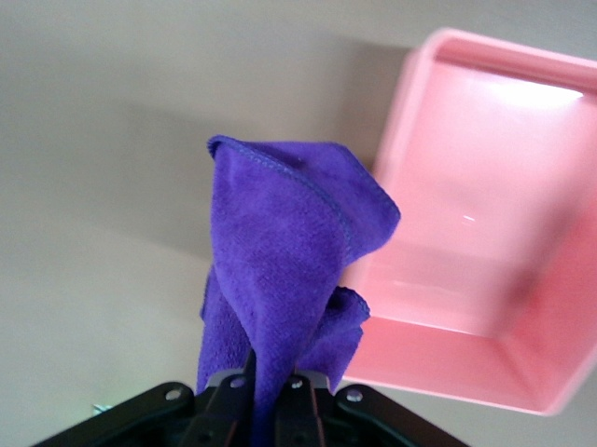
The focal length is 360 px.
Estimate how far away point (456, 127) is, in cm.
34.9
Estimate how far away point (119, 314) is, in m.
0.480
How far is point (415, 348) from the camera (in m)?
0.416
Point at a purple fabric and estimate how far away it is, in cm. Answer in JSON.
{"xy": [280, 251], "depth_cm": 13.3}
